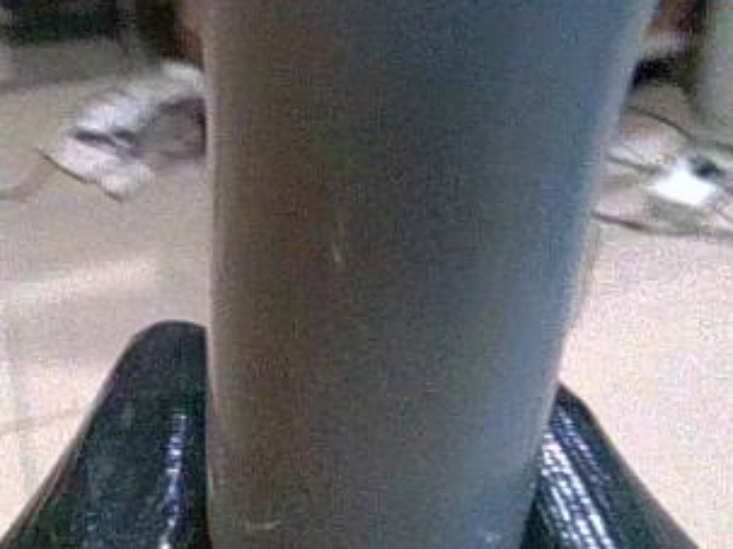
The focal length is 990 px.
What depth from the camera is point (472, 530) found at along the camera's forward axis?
5.8cm

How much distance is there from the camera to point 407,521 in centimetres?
5.7

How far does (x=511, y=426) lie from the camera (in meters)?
0.056

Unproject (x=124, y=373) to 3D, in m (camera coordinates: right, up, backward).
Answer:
(-0.020, -0.008, -0.078)

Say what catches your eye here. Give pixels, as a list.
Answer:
- grey broom handle (390,185)

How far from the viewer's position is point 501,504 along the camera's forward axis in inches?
2.32

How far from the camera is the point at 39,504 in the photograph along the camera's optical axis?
74 mm

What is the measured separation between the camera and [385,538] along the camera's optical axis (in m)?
0.057

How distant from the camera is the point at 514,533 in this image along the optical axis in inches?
2.42

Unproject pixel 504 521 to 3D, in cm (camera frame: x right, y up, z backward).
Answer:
(0.8, -1.5, -6.0)

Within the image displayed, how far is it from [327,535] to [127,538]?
14 millimetres

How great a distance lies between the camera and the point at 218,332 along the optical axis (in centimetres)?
5.7
